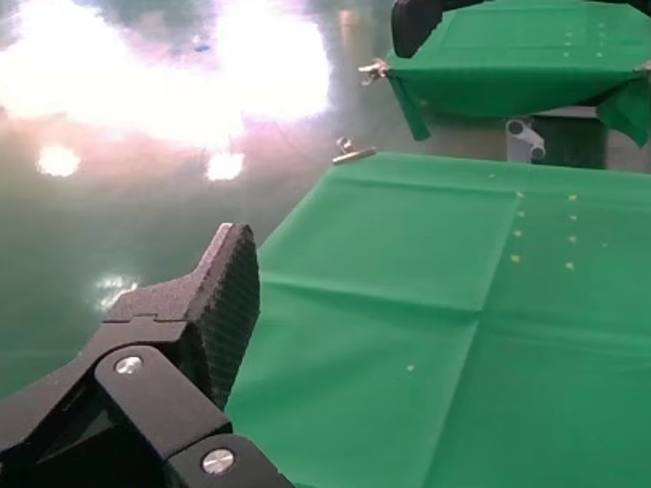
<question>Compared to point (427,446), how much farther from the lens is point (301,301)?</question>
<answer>About 19.5 cm</answer>
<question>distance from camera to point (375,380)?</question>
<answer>About 77.5 cm</answer>
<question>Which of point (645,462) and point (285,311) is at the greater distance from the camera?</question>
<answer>Point (285,311)</answer>
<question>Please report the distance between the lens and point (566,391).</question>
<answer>About 72.7 cm</answer>
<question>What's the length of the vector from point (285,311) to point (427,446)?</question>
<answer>About 26.7 cm</answer>
